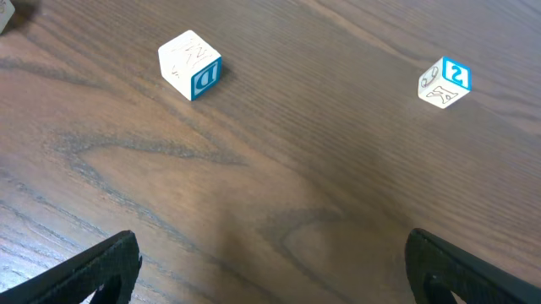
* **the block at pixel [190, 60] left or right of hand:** left
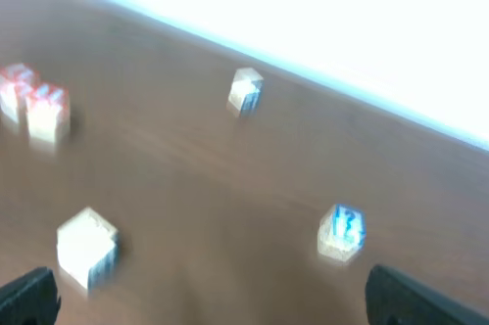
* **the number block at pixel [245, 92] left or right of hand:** right
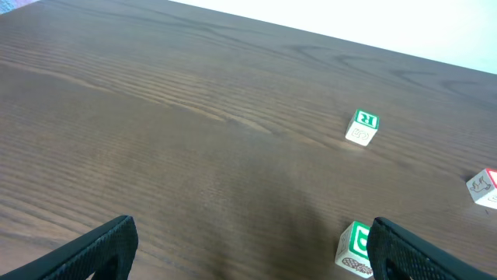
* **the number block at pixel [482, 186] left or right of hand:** right
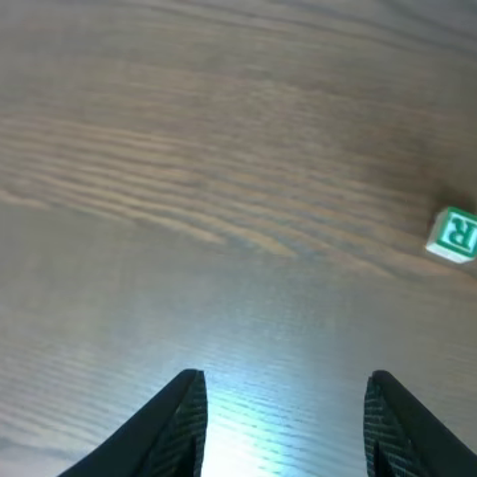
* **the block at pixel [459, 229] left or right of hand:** right
